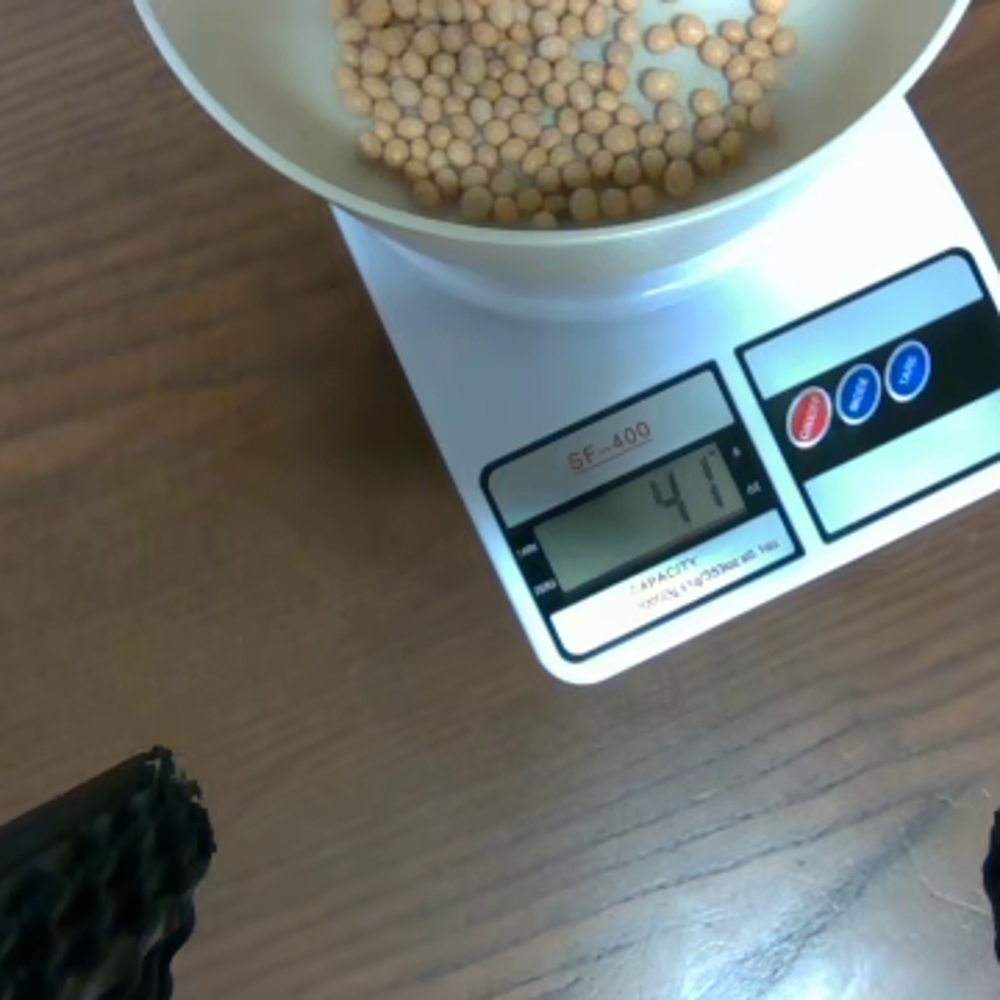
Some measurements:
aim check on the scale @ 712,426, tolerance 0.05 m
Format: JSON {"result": true}
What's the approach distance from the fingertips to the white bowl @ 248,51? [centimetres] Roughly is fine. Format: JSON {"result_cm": 15}
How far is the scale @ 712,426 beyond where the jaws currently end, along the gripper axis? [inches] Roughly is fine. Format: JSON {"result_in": 6}
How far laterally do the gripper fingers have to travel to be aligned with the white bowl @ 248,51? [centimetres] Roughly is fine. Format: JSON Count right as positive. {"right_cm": -8}
